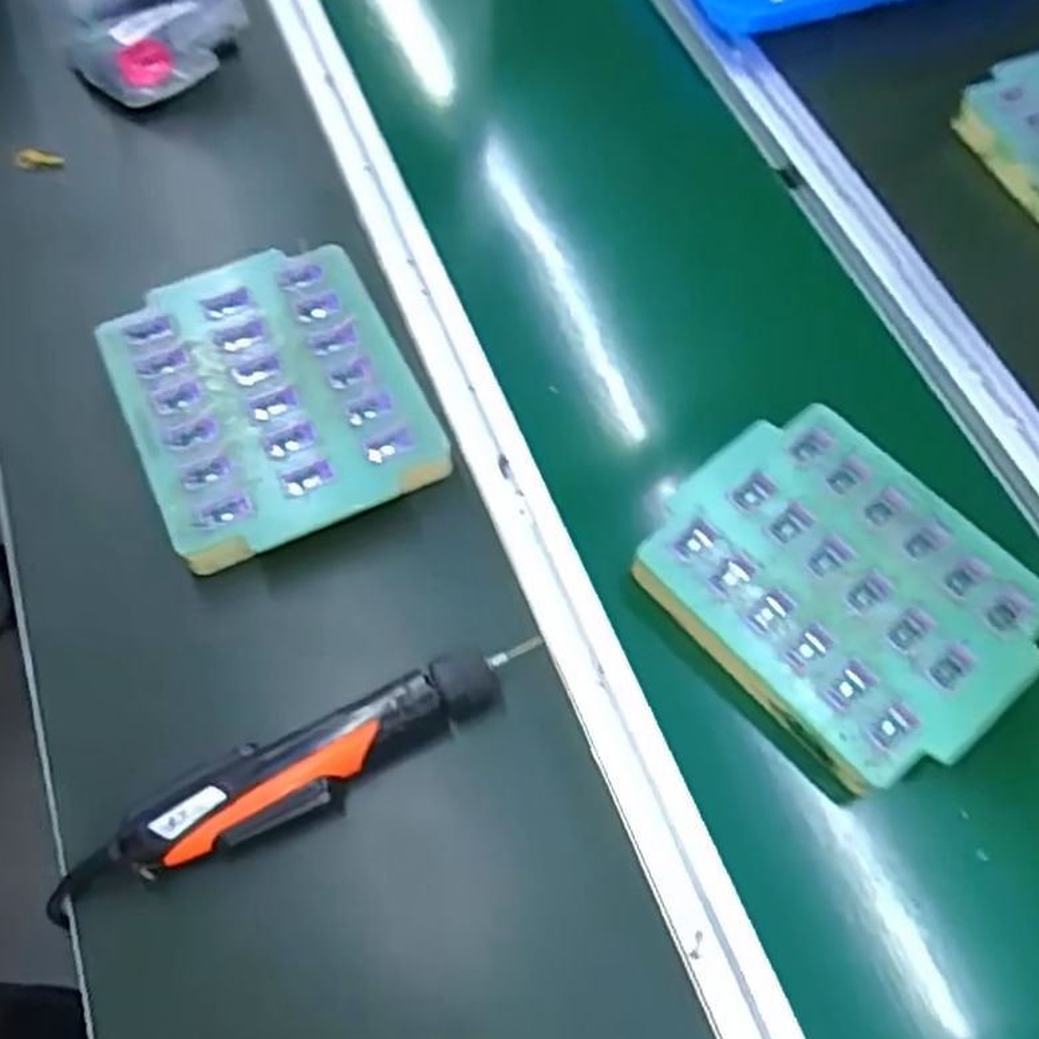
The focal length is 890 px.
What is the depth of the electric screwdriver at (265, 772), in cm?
49.2
